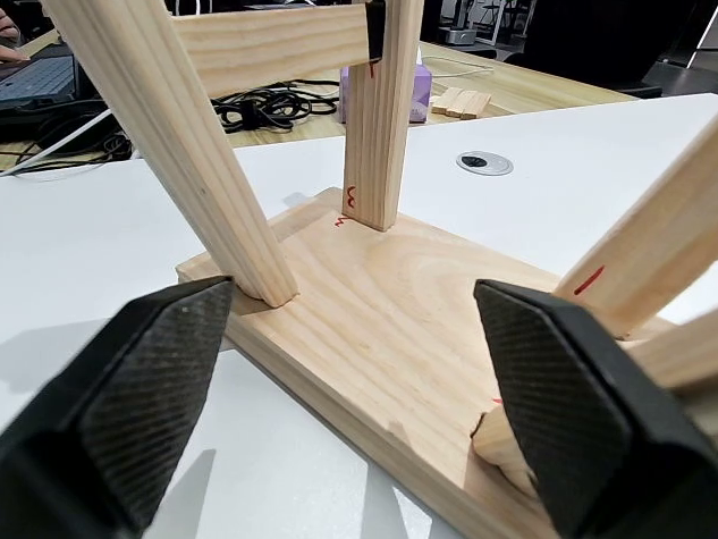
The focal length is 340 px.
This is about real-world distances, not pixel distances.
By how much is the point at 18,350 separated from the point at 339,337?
180 millimetres

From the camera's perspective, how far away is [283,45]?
0.140 m

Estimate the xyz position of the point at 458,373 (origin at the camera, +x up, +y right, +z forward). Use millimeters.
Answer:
(-46, 44, 149)

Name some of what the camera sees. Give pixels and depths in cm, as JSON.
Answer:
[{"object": "board", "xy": [379, 325], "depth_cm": 16.8}]

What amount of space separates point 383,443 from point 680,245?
11.9cm

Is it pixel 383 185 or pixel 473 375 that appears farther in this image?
pixel 383 185

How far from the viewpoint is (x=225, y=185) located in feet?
0.384

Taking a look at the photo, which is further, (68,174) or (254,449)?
(68,174)

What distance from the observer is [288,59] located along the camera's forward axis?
14.4 centimetres

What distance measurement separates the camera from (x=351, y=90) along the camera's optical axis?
202mm

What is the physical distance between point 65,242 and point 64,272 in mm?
42

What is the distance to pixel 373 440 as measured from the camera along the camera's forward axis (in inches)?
5.50

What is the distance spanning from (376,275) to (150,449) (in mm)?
148

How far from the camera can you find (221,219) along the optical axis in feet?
0.393

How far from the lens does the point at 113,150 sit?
0.391m

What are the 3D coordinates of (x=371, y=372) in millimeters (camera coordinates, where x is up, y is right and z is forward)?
(-45, 5, 147)

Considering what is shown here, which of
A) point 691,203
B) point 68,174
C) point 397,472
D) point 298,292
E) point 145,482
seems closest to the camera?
point 145,482

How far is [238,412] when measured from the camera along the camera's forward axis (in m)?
0.161
